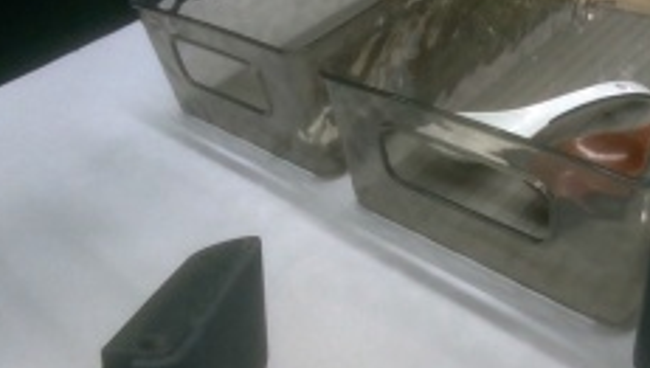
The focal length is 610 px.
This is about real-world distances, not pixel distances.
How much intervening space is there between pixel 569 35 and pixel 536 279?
225 millimetres

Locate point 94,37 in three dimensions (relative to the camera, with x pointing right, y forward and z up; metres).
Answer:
(-0.209, 0.602, 0.133)

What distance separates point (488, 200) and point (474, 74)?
100 millimetres

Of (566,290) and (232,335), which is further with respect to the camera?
(566,290)

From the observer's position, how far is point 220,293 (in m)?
0.079

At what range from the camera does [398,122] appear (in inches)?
9.64

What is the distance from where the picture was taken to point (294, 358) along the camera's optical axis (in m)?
0.248

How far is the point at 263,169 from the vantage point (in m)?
0.354

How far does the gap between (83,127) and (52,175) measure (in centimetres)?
5.0

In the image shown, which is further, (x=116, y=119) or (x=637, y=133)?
(x=116, y=119)

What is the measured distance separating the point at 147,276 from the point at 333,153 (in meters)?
0.112

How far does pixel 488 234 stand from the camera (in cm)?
24.4

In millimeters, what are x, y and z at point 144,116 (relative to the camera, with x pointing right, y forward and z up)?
(-119, 431, 44)

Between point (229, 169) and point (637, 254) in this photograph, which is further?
point (229, 169)

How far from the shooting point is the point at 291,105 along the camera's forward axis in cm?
31.2

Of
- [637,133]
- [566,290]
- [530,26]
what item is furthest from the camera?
[530,26]

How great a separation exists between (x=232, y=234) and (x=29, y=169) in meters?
0.168

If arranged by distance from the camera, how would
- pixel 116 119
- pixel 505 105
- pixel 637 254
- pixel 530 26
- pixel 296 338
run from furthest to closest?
pixel 116 119 → pixel 530 26 → pixel 505 105 → pixel 296 338 → pixel 637 254

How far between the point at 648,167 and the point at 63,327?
28.8 centimetres

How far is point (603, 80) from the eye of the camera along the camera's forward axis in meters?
0.350

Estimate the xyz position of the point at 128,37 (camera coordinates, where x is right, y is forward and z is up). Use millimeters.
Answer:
(-160, 538, 119)

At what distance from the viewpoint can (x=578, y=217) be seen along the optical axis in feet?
0.652

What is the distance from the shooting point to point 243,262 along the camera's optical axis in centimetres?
8.7
